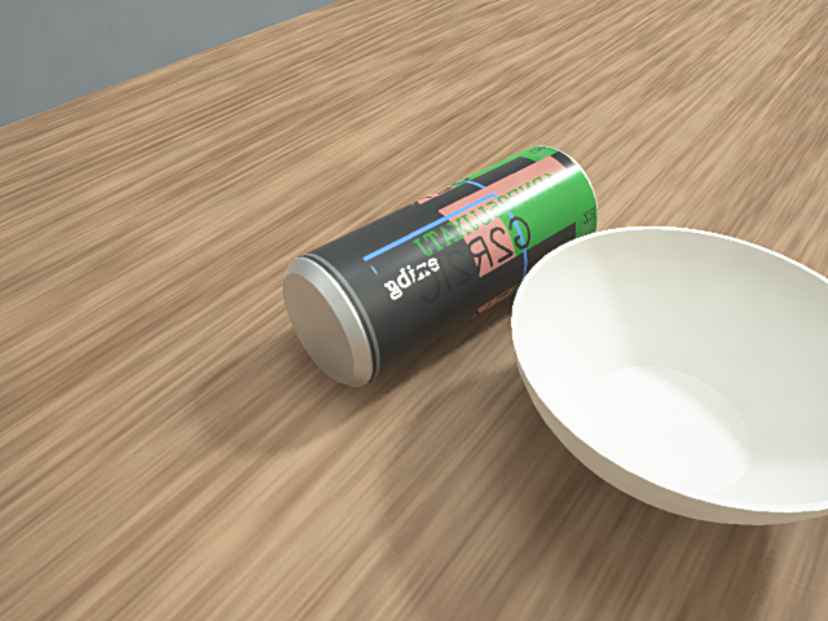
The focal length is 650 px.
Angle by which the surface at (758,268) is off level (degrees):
73 degrees
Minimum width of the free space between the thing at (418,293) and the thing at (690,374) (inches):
0.8 inches
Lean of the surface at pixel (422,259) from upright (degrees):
56 degrees
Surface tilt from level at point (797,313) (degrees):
62 degrees
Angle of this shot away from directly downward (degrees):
47 degrees
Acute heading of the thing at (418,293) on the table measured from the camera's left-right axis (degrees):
41 degrees
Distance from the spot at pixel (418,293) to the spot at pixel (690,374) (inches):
4.4 inches
